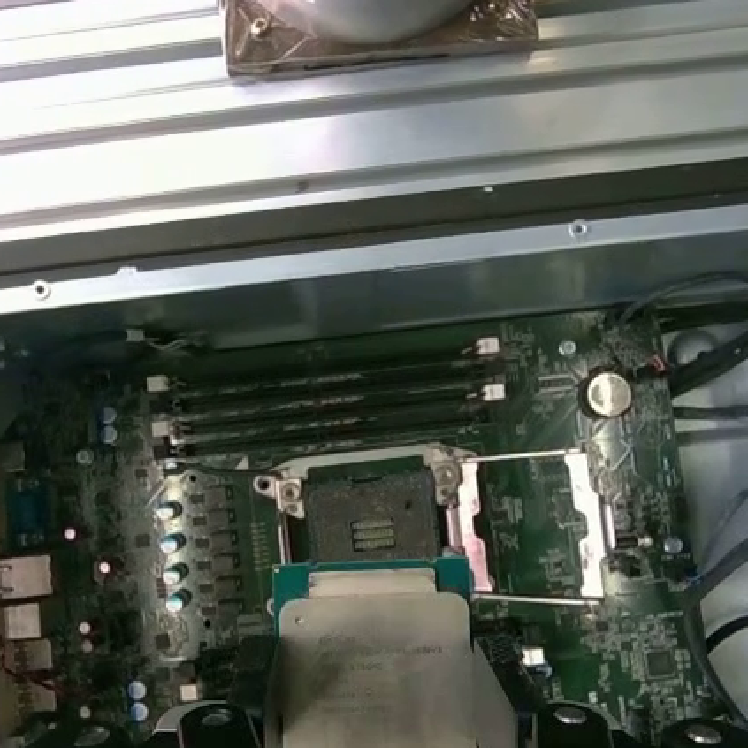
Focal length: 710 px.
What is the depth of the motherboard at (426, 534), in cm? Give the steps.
Physical span ≈ 30.3 cm
Endpoints: (5, 551), (685, 524)
Span in pixels = √((685 - 5)² + (551 - 524)²) = 681 px
Distance = focal length × physical span / span in pixels = 710 × 30.3 / 681 = 31.6 cm
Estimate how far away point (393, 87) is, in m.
0.360
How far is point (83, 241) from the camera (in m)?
0.180
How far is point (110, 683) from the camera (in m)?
0.314
